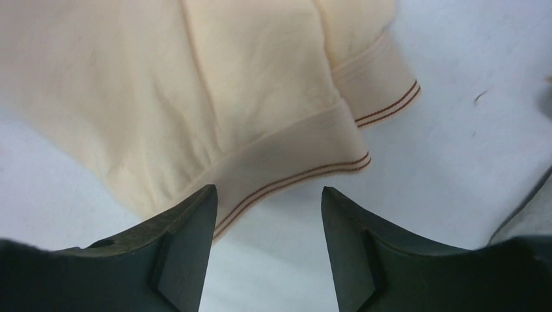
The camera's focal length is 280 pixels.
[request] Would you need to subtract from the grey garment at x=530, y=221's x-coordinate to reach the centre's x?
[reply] Yes.
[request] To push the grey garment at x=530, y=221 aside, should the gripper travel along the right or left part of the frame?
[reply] Right.
